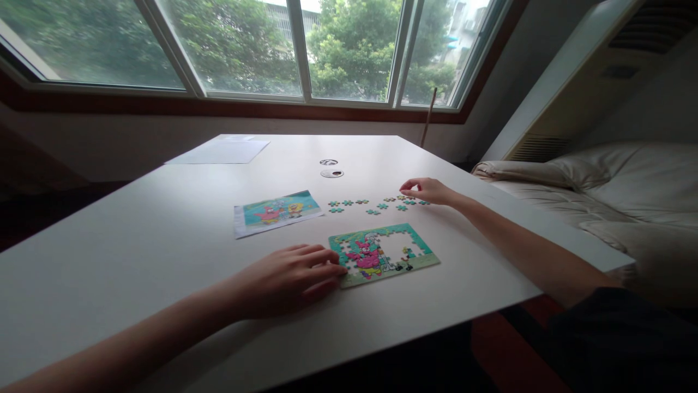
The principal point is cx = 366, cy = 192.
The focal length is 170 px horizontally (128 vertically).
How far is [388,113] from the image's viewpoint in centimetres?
150.6

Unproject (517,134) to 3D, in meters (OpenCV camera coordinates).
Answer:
(1.337, -0.687, 1.490)

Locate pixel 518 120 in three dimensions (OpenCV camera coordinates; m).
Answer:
(1.345, -0.854, 1.486)

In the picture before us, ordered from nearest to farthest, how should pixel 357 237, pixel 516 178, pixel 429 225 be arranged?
pixel 357 237
pixel 429 225
pixel 516 178

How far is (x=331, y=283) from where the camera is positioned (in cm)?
20.8

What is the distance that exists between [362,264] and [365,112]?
158.4cm

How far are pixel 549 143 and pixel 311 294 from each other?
235.8cm

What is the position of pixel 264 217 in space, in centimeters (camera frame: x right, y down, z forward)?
(-19.3, 6.3, 31.7)

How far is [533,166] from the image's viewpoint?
1350mm

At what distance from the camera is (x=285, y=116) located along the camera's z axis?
4.246 ft

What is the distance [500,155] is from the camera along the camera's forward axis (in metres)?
1.604

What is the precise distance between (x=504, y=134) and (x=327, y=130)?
65.24 inches

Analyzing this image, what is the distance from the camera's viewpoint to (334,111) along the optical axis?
52.57 inches

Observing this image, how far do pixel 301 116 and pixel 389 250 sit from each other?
1.510 m

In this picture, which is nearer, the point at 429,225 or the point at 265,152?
the point at 429,225

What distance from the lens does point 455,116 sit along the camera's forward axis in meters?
1.739

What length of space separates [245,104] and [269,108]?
0.149m

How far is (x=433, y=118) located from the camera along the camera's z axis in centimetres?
164.7

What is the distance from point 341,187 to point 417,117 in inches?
45.83

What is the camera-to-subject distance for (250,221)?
0.308m

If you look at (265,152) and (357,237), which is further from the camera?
(265,152)

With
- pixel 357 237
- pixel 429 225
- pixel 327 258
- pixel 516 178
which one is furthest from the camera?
pixel 516 178

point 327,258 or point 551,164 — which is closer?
point 327,258
